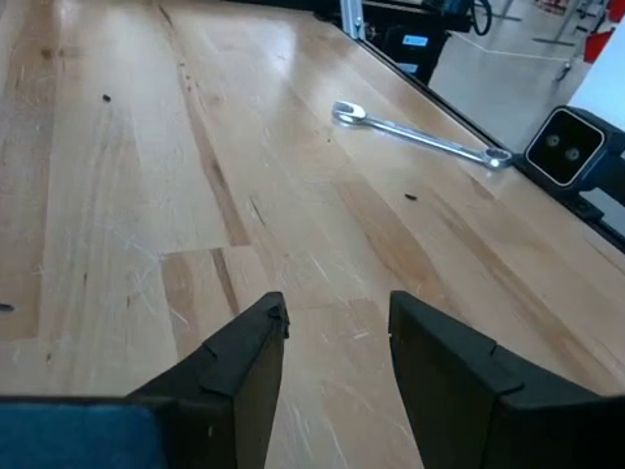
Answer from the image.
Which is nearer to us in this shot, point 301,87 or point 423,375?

Point 423,375

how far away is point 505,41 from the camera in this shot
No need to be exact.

~374 centimetres

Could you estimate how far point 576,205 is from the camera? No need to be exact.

~30 centimetres

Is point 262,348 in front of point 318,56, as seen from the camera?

Yes

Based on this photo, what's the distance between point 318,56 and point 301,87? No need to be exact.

~10 centimetres

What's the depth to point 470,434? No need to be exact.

~7 centimetres

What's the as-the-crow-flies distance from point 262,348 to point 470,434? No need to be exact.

~4 centimetres

